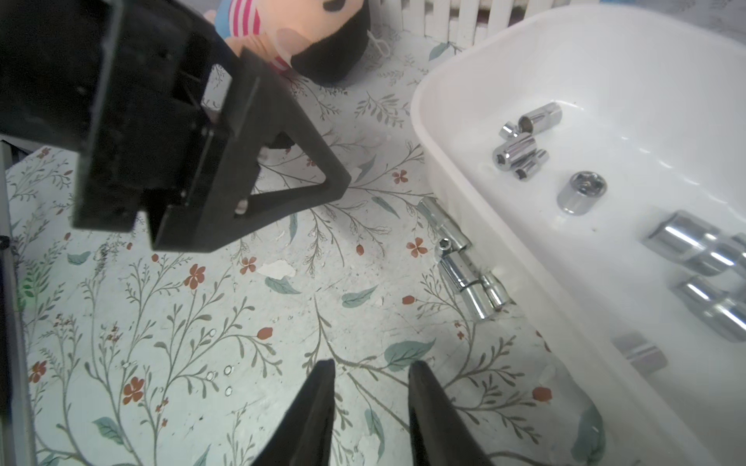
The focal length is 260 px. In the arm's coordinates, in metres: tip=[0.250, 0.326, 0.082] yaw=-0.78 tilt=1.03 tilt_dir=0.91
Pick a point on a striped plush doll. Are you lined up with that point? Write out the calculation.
Striped plush doll: pixel (309, 36)
Where the gripper would land if lowered vertically: (392, 386)
Offset right in the image ~ -0.058 m
Offset up in the image ~ 0.258 m
Image right, in the arm's axes = (cos(yaw), sin(yaw)) = (cos(-0.78), sin(-0.78)) = (0.711, -0.703)
Image up, in the arm's axes = (-sin(yaw), cos(yaw)) = (0.703, 0.711)
Move = offset right * image right + offset up * image up = -0.058 * (0.711, -0.703) + 0.258 * (0.703, 0.711) = (0.140, 0.224) m
Target = tip + move = (0.250, 0.326) + (0.140, 0.224) = (0.390, 0.550) m
Length of the move = sqrt(0.140**2 + 0.224**2) = 0.264 m
Lined up (within 0.02 m)? 0.264 >= 0.02, so no
